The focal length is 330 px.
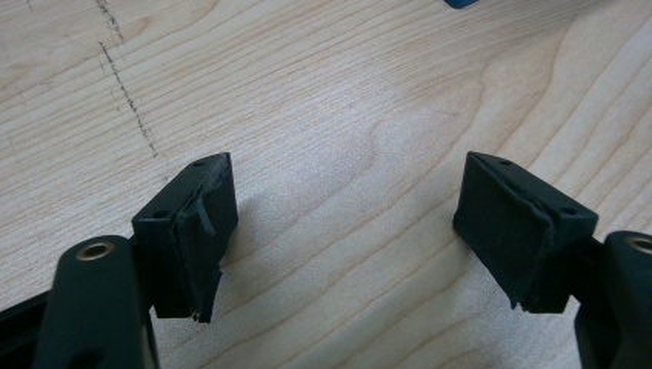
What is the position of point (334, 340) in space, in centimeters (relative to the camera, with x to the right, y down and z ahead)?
(0.2, 4.4, 9.4)

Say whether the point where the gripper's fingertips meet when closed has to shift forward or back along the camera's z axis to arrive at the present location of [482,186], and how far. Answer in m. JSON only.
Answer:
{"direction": "back", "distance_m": 0.027}

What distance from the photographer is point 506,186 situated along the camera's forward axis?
7.4 cm

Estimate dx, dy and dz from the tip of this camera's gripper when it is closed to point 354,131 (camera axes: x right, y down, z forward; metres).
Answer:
(0.006, -0.015, 0.016)

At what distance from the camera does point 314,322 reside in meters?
0.096

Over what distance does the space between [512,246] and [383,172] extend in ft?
0.173

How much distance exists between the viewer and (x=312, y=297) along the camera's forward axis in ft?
0.324

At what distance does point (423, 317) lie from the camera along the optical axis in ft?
0.318

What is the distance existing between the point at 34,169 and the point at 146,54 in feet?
0.198

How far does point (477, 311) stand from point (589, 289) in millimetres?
42

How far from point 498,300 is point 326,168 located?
0.223ft

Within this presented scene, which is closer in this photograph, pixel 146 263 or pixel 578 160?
pixel 146 263

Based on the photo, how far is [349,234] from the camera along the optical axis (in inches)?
4.21

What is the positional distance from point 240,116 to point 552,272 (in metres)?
0.107

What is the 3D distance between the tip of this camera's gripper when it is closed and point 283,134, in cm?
2.9

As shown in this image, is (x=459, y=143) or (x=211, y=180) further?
(x=459, y=143)

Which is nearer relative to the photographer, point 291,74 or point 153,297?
point 153,297

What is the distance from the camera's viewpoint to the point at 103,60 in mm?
136

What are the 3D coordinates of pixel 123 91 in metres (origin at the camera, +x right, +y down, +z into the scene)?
(-0.079, -0.036, 0.129)

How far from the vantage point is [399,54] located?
5.53 inches

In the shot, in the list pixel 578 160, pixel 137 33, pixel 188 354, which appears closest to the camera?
pixel 188 354

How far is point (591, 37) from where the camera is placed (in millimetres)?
147

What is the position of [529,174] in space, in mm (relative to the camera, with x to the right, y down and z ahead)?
(47, -2, 77)

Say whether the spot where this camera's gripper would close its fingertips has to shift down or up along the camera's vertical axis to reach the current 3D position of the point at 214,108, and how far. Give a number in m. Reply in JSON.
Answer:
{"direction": "up", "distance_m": 0.024}

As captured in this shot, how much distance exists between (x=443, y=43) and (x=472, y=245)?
0.093 m

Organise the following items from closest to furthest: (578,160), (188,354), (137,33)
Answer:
1. (188,354)
2. (578,160)
3. (137,33)

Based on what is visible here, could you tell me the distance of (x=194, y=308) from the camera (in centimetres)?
7.0
